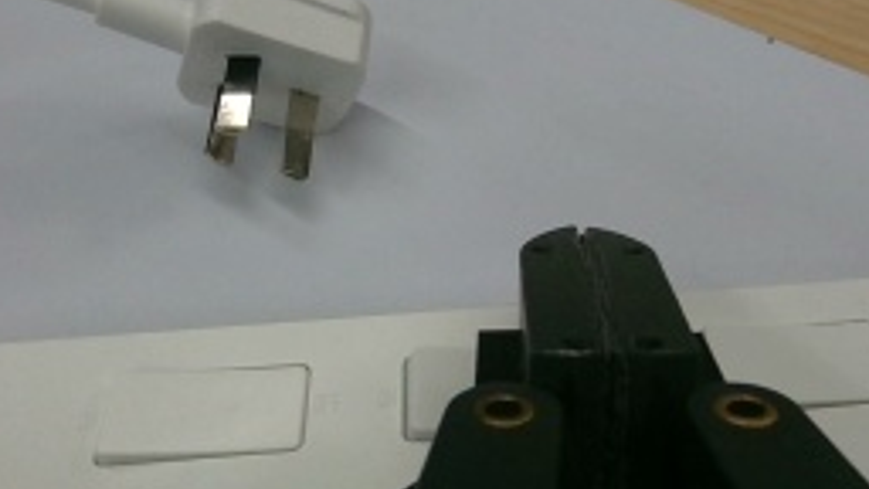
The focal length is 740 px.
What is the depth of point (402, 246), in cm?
15.9
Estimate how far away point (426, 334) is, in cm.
11.5
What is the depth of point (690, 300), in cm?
10.9
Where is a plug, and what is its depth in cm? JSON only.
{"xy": [276, 49], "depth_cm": 14.7}
